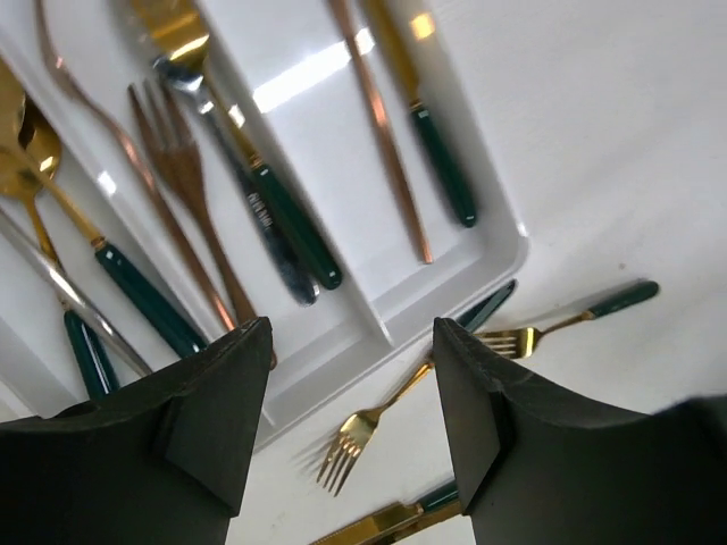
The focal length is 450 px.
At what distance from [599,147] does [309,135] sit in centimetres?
22.1

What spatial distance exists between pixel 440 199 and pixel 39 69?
0.711 ft

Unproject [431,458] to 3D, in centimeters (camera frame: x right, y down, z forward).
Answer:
(4.8, 13.3, 32.9)

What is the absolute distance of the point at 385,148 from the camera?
0.264 meters

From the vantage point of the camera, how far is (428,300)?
0.940 feet

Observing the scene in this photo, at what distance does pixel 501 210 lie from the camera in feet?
0.889

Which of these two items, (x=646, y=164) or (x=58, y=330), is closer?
(x=58, y=330)

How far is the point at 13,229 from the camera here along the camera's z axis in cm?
20.0

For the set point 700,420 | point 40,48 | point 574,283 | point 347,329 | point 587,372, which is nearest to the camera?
point 700,420

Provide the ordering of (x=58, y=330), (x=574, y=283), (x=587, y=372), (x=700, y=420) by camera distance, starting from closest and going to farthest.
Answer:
(x=700, y=420)
(x=58, y=330)
(x=574, y=283)
(x=587, y=372)

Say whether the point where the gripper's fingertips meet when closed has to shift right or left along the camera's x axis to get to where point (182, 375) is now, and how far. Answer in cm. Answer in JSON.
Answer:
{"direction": "left", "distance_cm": 3.4}

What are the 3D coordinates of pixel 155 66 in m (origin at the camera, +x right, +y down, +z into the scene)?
(-0.100, -0.100, 0.208)

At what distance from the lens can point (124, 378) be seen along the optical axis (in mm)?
236

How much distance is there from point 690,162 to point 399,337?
30.0 cm

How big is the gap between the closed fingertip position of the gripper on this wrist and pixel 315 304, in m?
0.122

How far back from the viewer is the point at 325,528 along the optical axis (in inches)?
12.15

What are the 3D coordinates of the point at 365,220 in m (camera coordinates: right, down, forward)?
(-0.001, -0.035, 0.270)

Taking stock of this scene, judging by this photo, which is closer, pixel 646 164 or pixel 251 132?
pixel 251 132

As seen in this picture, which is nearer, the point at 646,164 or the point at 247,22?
the point at 247,22

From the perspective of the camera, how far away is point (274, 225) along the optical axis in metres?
0.246

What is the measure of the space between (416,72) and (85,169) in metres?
0.182

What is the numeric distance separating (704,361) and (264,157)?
0.449 metres

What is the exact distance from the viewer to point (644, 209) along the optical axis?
0.358m

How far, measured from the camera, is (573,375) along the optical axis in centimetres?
36.4

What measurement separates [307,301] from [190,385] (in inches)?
6.88

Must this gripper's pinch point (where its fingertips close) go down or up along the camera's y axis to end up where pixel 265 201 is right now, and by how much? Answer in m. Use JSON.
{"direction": "up", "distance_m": 0.058}

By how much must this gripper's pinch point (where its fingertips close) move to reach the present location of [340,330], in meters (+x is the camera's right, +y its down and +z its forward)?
(-0.011, 0.016, 0.128)
